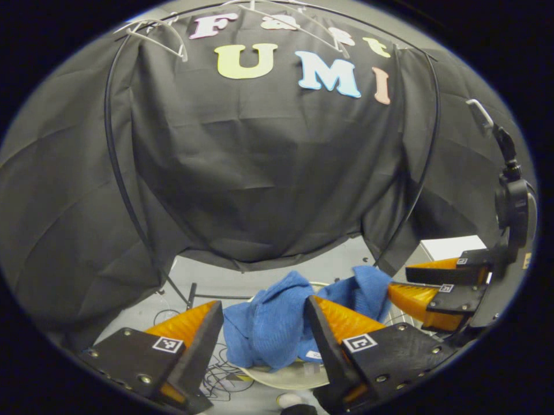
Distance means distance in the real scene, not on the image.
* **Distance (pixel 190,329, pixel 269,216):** 94.4 cm
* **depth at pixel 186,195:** 88.4 cm
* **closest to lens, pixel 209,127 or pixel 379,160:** pixel 209,127
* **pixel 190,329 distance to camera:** 7.9 cm
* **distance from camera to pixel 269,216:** 102.2 cm
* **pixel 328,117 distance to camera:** 76.6 cm
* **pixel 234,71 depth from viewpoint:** 59.2 cm
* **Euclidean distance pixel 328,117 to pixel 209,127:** 55.8 cm
